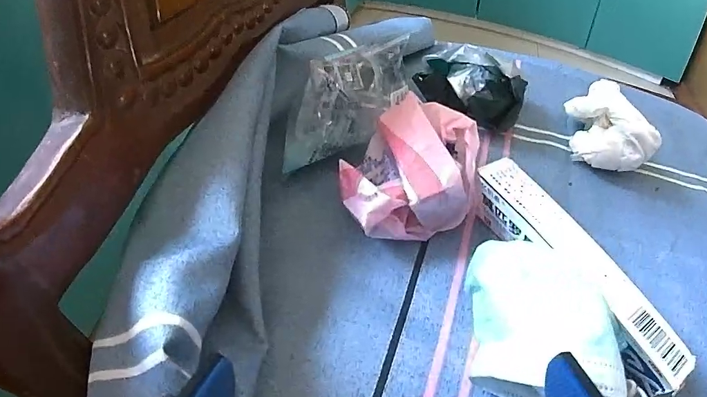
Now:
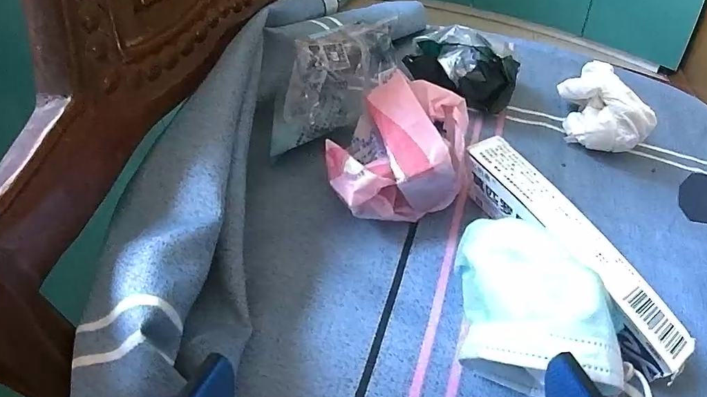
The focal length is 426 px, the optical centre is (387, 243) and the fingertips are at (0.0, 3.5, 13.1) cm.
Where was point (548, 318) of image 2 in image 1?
[554, 336]
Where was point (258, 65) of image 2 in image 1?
[271, 84]
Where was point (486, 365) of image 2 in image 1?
[495, 383]
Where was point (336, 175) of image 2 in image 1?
[349, 196]
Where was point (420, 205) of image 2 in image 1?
[431, 225]
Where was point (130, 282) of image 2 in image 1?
[150, 300]
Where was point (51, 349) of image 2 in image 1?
[64, 362]
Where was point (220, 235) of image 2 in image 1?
[238, 254]
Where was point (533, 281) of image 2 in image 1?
[540, 302]
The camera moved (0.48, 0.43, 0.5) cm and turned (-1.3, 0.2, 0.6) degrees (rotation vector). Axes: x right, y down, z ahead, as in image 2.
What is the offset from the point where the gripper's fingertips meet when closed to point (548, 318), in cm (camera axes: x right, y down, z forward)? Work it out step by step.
In image 1: (554, 336)
Lens distortion: small
With the camera's turn undone = (554, 336) rotated by (1.3, -0.2, -0.6) degrees = (552, 324)
Parallax in y = 324 - 318 = 6 px, too small to triangulate
Depth: about 13.0 cm
Right of the camera: about 5.3 cm
Down from the camera: about 2.5 cm
Offset = (right, down, depth) - fingertips = (5.3, 2.5, 13.0) - (0.0, 3.5, 13.1) = (5.3, -1.0, -0.1) cm
Between the fingers? no
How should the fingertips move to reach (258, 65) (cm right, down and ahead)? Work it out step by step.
In image 1: (271, 84)
Lens distortion: too large to triangulate
Depth: about 20.4 cm
Right of the camera: about -6.8 cm
Down from the camera: about -9.4 cm
Offset = (right, down, depth) - fingertips = (-6.8, -9.4, 20.4) - (0.0, 3.5, 13.1) = (-6.8, -12.9, 7.3) cm
Between the fingers? no
